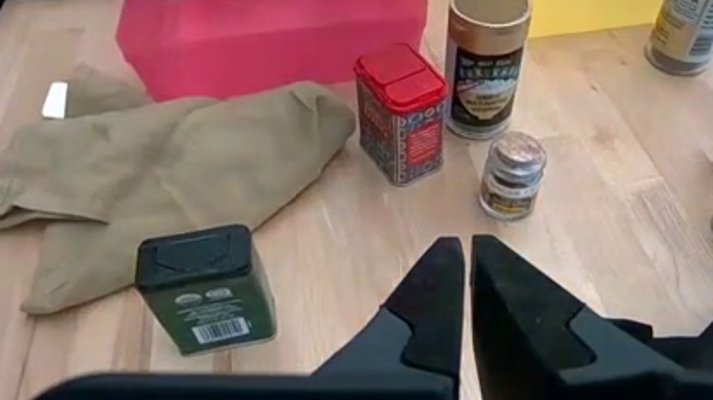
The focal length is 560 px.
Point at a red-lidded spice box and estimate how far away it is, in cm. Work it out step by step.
Pixel: (400, 85)
Edges: (398, 45), (407, 182)
Size in the image = √((407 - 398)² + (182 - 45)²) = 137 px
Real size ≈ 10.0 cm
Distance from the camera = focal length · real size / size in the image = 560 · 10.0 / 137 = 40.9 cm
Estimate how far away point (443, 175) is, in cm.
43.4
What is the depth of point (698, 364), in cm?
28.6
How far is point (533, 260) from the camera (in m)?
0.38
